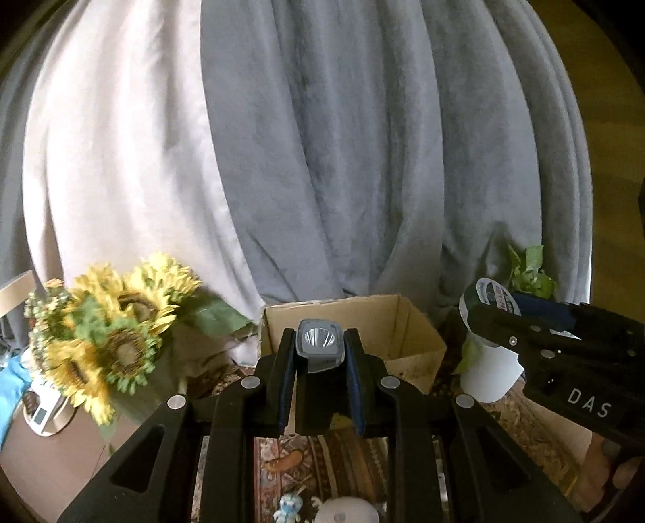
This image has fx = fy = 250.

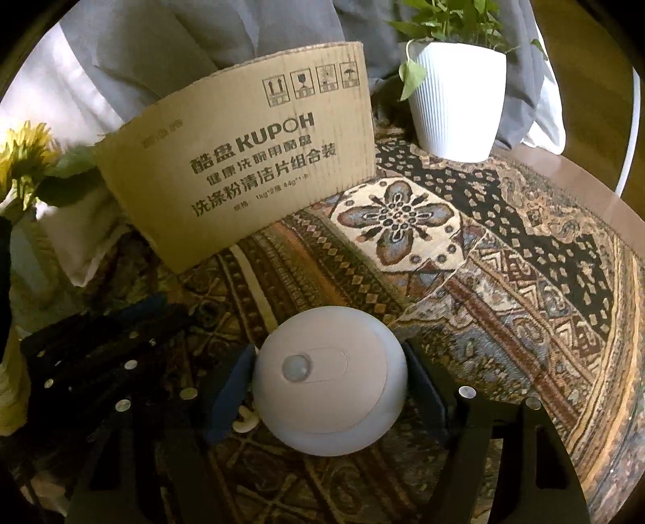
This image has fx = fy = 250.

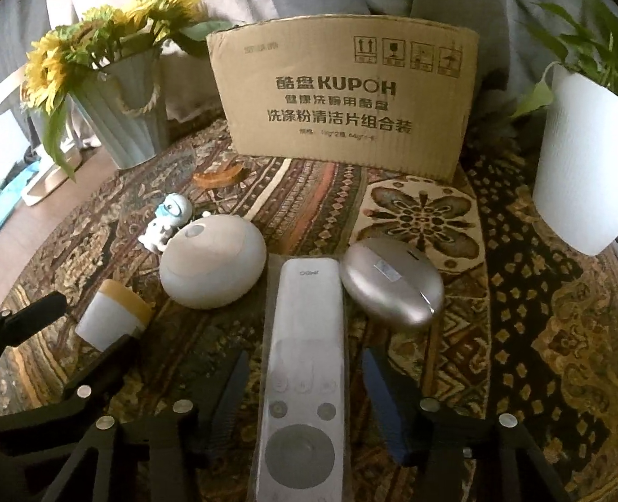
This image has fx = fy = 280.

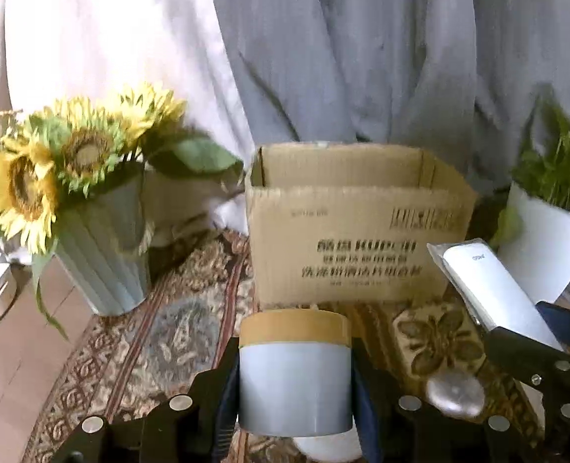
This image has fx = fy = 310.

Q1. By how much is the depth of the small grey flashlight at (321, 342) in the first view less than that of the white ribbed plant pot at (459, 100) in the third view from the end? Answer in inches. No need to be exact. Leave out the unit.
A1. 3

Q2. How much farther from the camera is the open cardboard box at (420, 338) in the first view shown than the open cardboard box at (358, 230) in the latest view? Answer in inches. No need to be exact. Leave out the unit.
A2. 2

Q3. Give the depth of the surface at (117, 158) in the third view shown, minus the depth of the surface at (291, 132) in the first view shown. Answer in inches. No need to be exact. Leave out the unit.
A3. 2

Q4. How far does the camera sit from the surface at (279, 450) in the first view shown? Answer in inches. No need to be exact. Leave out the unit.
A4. 11

